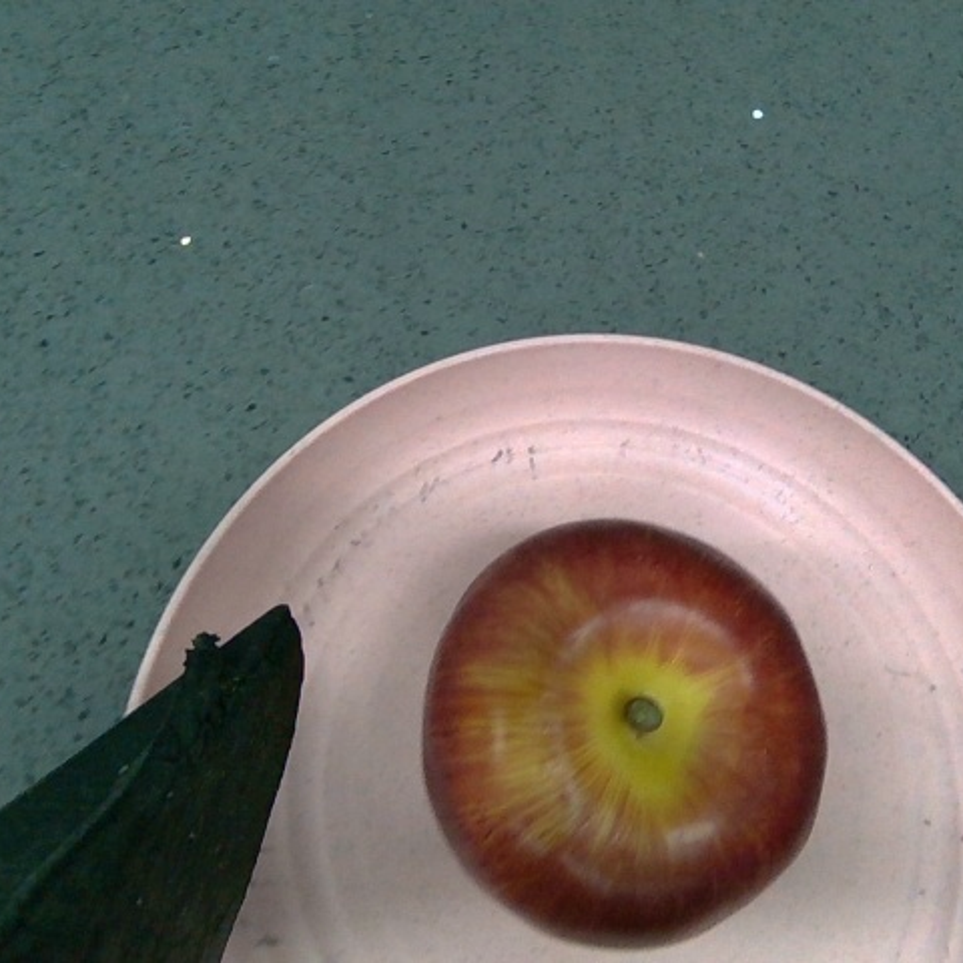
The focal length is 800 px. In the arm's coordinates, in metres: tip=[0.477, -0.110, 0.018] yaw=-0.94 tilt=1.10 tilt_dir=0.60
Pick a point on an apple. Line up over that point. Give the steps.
Apple: at (626, 733)
Spot straight below the gripper: (596, 724)
Offset right in the image ≈ 0.006 m
Offset up in the image ≈ -0.001 m
Image right, in the arm's axes = (cos(yaw), sin(yaw)) = (cos(-0.94), sin(-0.94)) = (0.590, -0.808)
Image up, in the arm's axes = (-sin(yaw), cos(yaw)) = (0.808, 0.590)
Move = offset right * image right + offset up * image up = 0.006 * (0.590, -0.808) + (-0.001) * (0.808, 0.590) = (0.003, -0.005) m
Target = tip + move = (0.477, -0.110) + (0.003, -0.005) = (0.480, -0.115) m
Distance to move = sqrt(0.003^2 + (-0.005)^2) = 0.006 m
Lined up to begin with (within 0.02 m)? 0.006 < 0.02, so yes
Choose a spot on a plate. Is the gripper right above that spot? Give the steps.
Plate: at (518, 462)
Spot straight below the gripper: (596, 724)
Offset right in the image ≈ -0.013 m
Offset up in the image ≈ 0.089 m
Image right, in the arm's axes = (cos(yaw), sin(yaw)) = (cos(-0.94), sin(-0.94)) = (0.590, -0.808)
Image up, in the arm's axes = (-sin(yaw), cos(yaw)) = (0.808, 0.590)
Move = offset right * image right + offset up * image up = -0.013 * (0.590, -0.808) + 0.089 * (0.808, 0.590) = (0.064, 0.063) m
Target = tip + move = (0.477, -0.110) + (0.064, 0.063) = (0.541, -0.047) m
Distance to move = sqrt(0.064^2 + 0.063^2) = 0.090 m
Lined up (within 0.02 m)? 0.090 >= 0.02, so no
